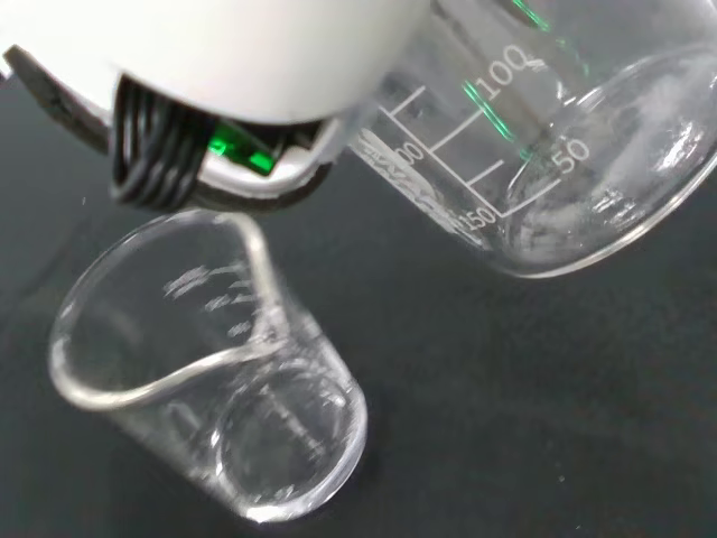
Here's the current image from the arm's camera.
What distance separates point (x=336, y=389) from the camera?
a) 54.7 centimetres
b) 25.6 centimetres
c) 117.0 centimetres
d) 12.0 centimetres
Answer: b
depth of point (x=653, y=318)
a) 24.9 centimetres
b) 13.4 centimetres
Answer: a
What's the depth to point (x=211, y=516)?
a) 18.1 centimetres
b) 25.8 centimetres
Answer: b
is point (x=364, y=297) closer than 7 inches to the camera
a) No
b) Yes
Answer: a
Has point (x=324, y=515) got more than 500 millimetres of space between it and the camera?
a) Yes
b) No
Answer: b
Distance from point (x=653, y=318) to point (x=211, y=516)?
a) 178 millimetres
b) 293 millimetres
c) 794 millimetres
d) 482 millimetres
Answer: a
